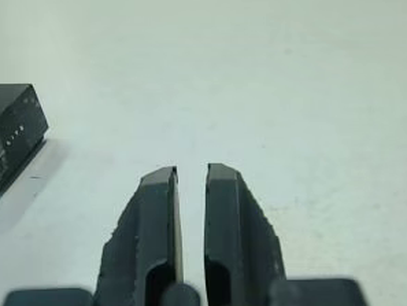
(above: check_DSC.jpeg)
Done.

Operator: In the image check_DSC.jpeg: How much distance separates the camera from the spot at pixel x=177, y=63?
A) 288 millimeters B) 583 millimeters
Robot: A)
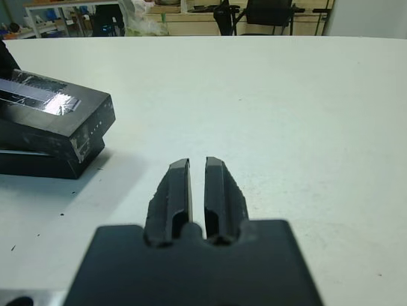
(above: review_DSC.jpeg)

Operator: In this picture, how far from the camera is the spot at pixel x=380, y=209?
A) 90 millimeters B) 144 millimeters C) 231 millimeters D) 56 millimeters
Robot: B)
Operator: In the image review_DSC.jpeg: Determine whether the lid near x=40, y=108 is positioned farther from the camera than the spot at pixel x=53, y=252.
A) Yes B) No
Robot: A)
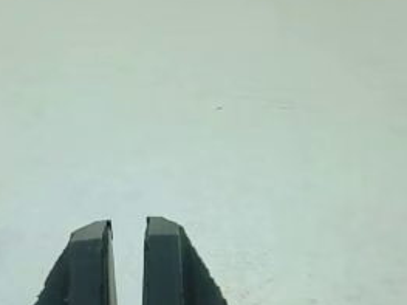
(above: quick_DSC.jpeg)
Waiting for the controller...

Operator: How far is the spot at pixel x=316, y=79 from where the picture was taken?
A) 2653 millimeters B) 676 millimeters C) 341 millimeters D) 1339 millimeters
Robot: C)
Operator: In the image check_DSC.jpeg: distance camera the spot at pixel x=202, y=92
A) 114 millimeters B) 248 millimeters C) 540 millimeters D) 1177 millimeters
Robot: B)
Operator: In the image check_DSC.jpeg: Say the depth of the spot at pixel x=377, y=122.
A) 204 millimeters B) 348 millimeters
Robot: A)
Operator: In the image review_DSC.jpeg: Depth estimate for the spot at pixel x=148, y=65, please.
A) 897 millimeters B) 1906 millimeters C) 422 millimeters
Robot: C)
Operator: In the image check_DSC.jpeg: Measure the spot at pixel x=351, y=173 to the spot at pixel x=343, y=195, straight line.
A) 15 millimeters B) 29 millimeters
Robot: A)
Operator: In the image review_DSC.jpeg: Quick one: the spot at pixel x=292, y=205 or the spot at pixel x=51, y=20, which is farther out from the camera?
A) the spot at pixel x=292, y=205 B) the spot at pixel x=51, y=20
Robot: B)
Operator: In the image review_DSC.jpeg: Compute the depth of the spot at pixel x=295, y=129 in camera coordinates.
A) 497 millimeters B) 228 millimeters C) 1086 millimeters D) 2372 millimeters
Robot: B)
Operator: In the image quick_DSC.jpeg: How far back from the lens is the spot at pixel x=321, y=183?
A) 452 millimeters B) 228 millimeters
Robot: B)
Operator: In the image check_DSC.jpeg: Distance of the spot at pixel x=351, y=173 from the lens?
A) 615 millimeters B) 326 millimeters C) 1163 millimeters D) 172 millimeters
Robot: D)
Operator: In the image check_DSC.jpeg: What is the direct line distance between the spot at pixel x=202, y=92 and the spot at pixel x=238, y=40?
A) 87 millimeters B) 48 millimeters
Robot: A)
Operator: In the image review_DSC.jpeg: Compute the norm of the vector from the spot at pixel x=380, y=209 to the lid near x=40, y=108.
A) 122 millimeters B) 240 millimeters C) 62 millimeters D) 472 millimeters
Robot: B)
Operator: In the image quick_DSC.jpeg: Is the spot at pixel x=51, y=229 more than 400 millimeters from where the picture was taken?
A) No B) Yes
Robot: A)
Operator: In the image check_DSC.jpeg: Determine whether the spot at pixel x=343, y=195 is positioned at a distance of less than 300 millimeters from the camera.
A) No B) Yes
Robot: B)
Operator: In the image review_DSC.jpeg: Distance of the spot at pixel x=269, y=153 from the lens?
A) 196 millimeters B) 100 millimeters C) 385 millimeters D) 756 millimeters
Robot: A)
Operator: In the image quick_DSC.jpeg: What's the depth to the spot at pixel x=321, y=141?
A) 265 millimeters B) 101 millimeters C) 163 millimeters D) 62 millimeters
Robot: A)
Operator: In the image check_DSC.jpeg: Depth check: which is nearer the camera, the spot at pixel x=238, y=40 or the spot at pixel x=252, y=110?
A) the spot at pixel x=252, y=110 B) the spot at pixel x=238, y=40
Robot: A)
